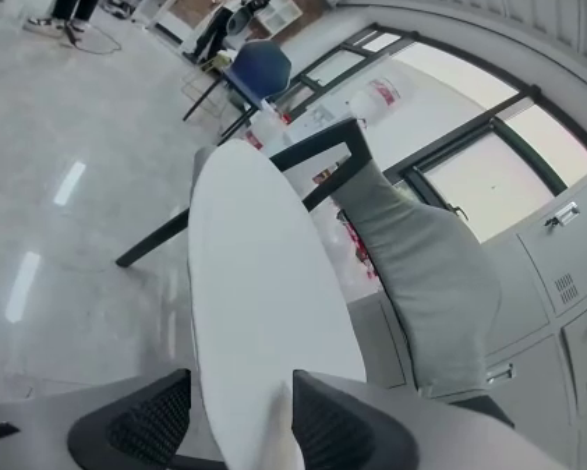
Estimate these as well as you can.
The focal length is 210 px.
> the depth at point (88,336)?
11.6 inches.
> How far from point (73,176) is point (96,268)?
12.9 inches.
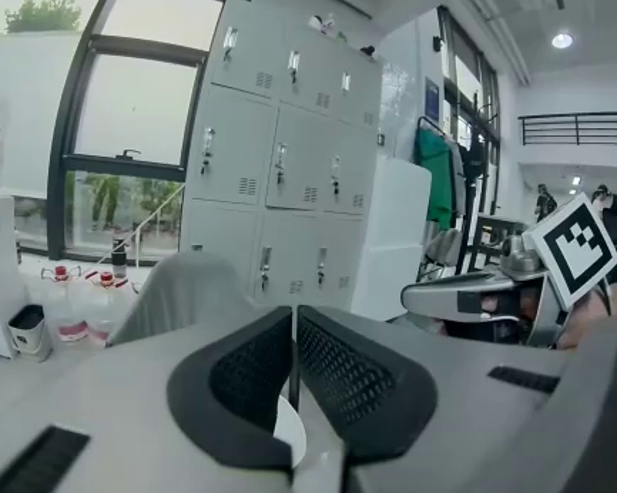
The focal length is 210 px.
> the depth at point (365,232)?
48.4 inches.
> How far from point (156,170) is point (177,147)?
8.6 inches.
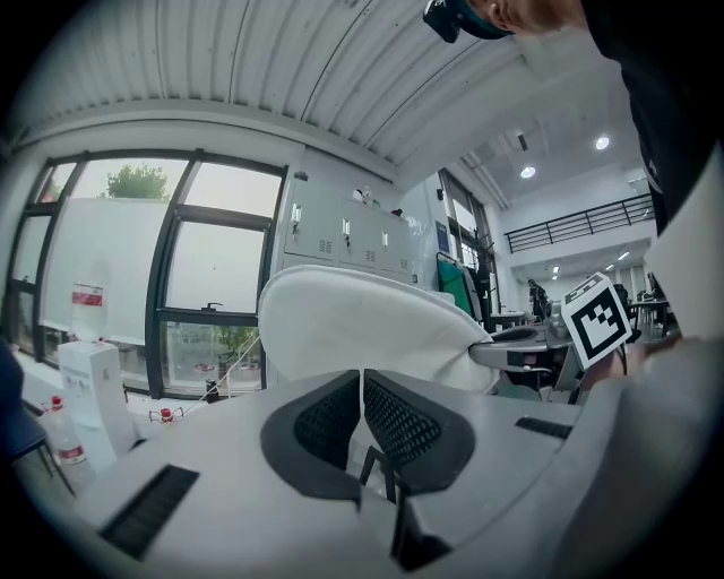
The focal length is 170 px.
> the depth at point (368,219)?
43.9 inches.
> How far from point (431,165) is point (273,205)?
71.6 inches.
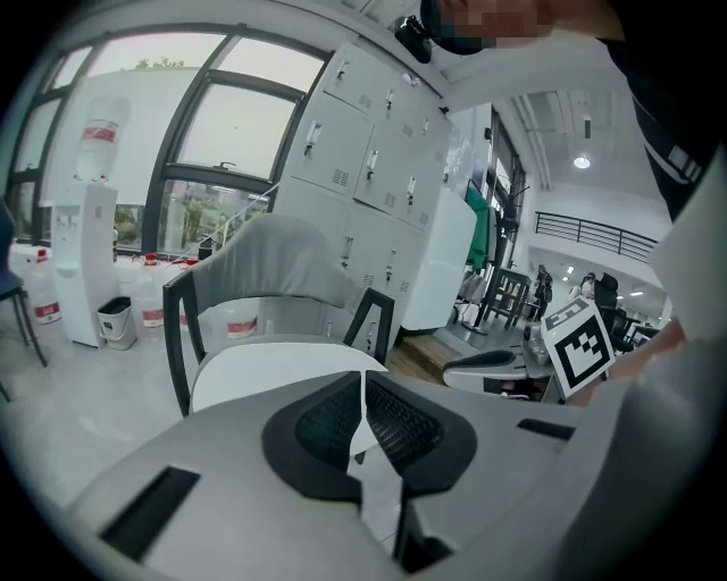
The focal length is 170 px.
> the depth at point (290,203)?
25.2 inches.
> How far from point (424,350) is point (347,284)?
36.2 inches.
